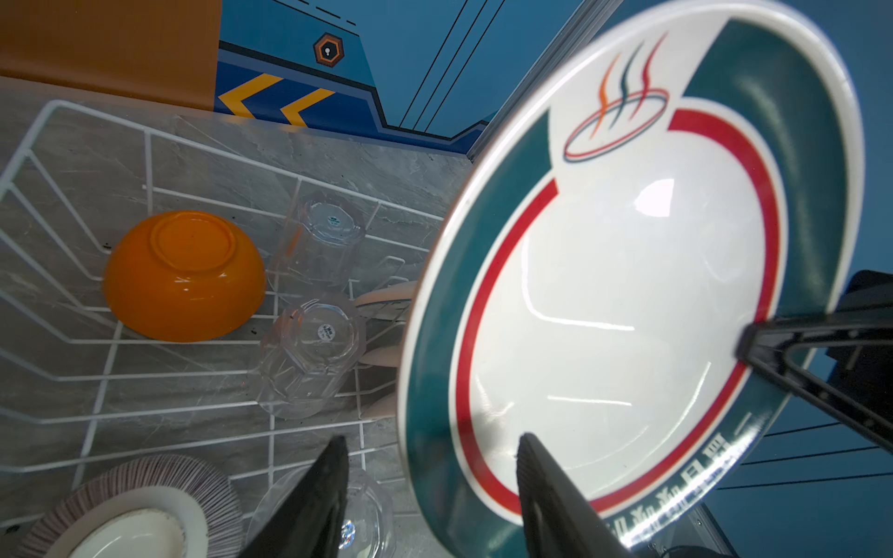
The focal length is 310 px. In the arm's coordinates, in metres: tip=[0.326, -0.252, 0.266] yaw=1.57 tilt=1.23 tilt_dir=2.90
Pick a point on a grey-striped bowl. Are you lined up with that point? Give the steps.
Grey-striped bowl: pixel (130, 507)
Where the gripper would land if it went straight down: (432, 454)
Gap right in the image ≈ -0.080 m
Gap up in the image ≈ -0.003 m
Image right, in the arm's axes = (cos(yaw), sin(yaw)) = (cos(1.57), sin(1.57)) = (0.001, 1.000)
Image up, in the arm's axes = (-sin(yaw), cos(yaw)) = (-1.000, 0.001)
Move = gap right × image right + gap up × image up = -0.080 × (0.001, 1.000) + (-0.003) × (-1.000, 0.001) = (0.003, -0.080) m
New position = tip + move = (0.326, -0.252) + (0.003, -0.080) = (0.329, -0.332) m
Distance to move = √(0.003² + (-0.080)²) = 0.080 m
Lined up (within 0.02 m)? 0.080 ≥ 0.02, so no
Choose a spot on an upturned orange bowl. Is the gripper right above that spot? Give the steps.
Upturned orange bowl: pixel (183, 275)
Where the gripper would land if it went straight down: (432, 454)
Gap right in the image ≈ -0.113 m
Gap up in the image ≈ 0.134 m
Image right, in the arm's axes = (cos(yaw), sin(yaw)) = (cos(1.57), sin(1.57)) = (0.001, 1.000)
Image up, in the arm's axes = (-sin(yaw), cos(yaw)) = (-1.000, 0.001)
Move = gap right × image right + gap up × image up = -0.113 × (0.001, 1.000) + 0.134 × (-1.000, 0.001) = (-0.134, -0.113) m
New position = tip + move = (0.326, -0.252) + (-0.134, -0.113) = (0.192, -0.365) m
Distance to move = √((-0.134)² + (-0.113)²) = 0.175 m
Lined up (within 0.02 m)? 0.175 ≥ 0.02, so no
